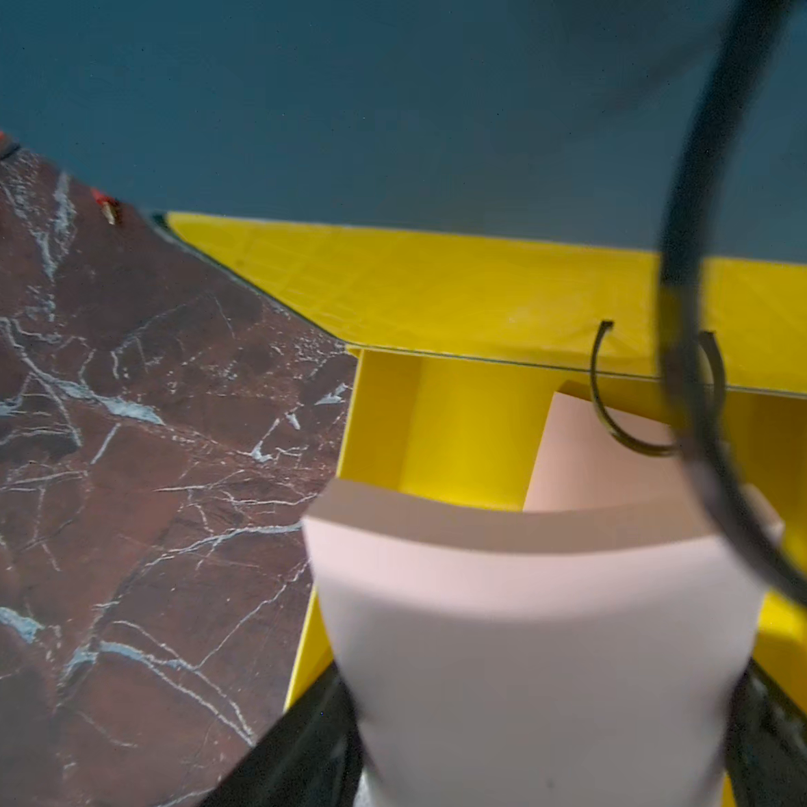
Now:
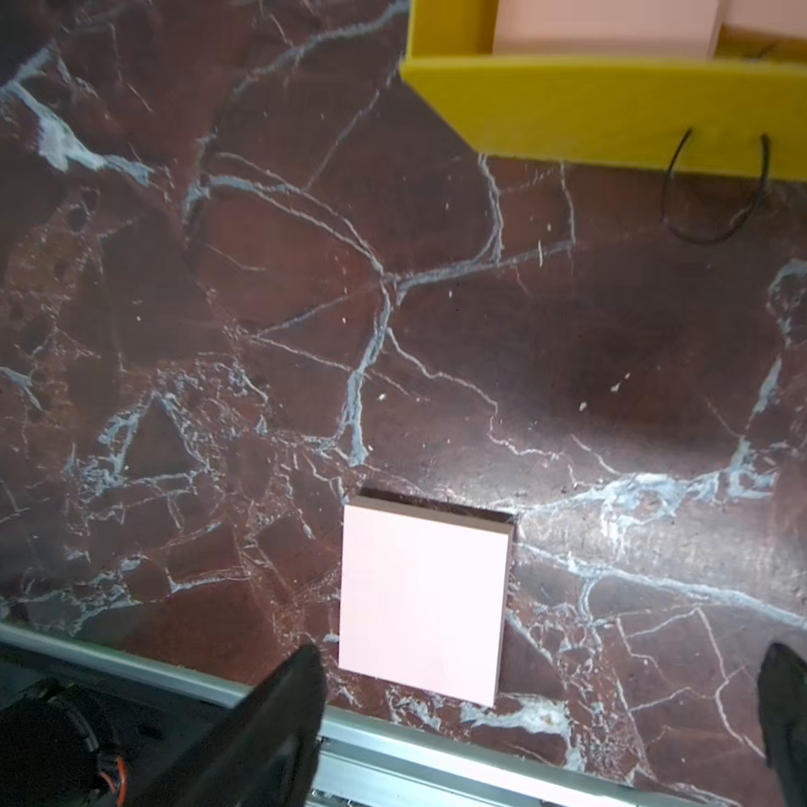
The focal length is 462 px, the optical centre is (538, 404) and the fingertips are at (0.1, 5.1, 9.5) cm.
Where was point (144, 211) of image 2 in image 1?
[19, 668]
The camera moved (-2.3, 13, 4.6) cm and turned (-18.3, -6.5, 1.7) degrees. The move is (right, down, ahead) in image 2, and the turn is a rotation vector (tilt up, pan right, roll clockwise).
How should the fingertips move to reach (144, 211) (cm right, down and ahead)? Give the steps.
Match in image 1: (19, 668)
Lens distortion: small, but non-square pixels can throw off triangulation
Depth by eye ≈ 22.1 cm
Right of the camera ≈ -18.9 cm
Down from the camera ≈ -8.6 cm
From the fingertips = (right, down, depth) - fingertips = (-18.9, -8.6, 22.1) - (0.1, 5.1, 9.5) = (-19.0, -13.7, 12.6) cm
Between the fingers? no
